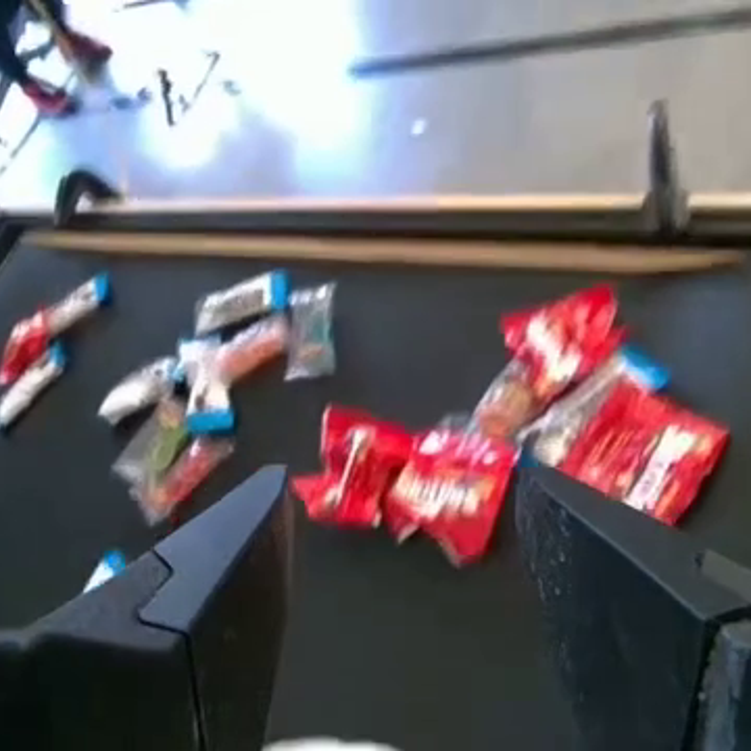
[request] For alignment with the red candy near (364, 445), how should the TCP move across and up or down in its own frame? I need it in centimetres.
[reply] left: 0.3 centimetres; down: 13.0 centimetres
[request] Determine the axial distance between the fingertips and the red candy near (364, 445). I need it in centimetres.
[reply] around 27.5 centimetres
